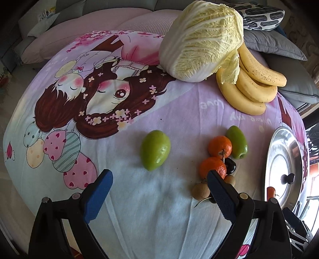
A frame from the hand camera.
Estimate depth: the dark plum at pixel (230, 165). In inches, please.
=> The camera is 6.3 inches from the dark plum at pixel (230, 165).
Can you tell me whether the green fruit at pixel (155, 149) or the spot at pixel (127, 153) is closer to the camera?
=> The nearer one is the green fruit at pixel (155, 149).
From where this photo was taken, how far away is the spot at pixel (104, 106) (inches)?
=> Approximately 7.7 inches.
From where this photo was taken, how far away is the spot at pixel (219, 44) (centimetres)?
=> I'd estimate 11.0 centimetres.
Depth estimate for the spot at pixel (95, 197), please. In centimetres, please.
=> It's 7.2 centimetres away.
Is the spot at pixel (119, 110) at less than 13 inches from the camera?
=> yes
